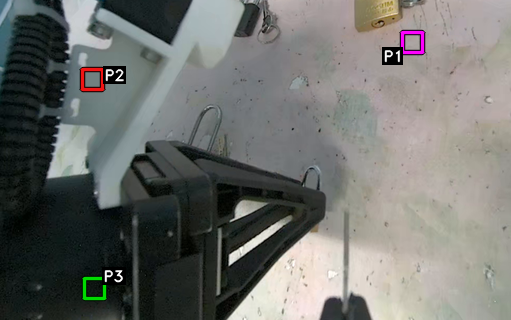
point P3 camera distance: 0.140 m
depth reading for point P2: 0.143 m
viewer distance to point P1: 0.220 m
